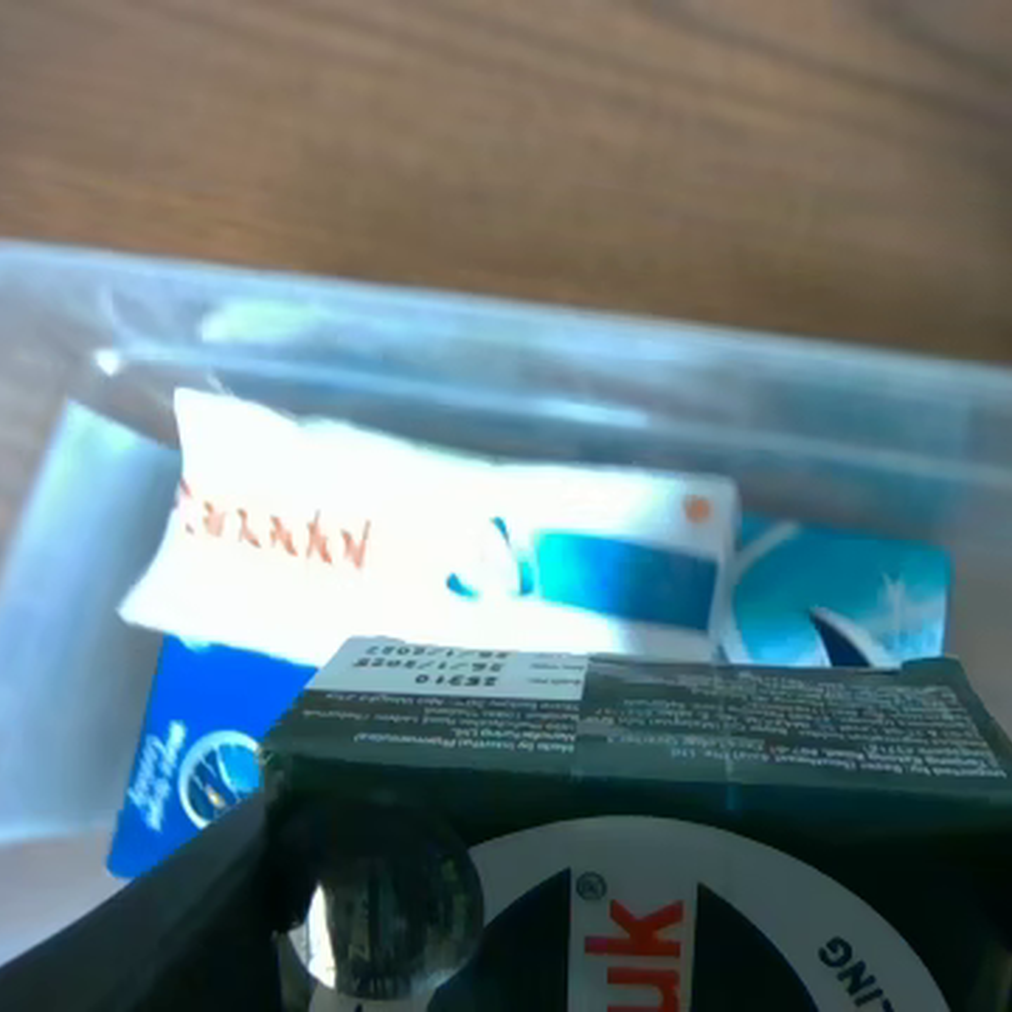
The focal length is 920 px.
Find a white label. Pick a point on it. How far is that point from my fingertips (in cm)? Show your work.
Where the fingertips would meet: pixel (642, 837), depth ≈ 9.5 cm
White label: pixel (380, 664), depth ≈ 9.0 cm
Ahead = object depth - fingertip depth = 9.0 - 9.5 = -0.5 cm
Right of the fingertips ≈ -2.6 cm
Down from the fingertips ≈ -1.9 cm
Distance = √(ahead² + right² + down²) = √((-0.5)² + (-2.6)² + (-1.9)²) = 3.3 cm
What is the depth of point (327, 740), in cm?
7.5
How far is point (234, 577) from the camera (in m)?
0.18
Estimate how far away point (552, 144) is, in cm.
26.5
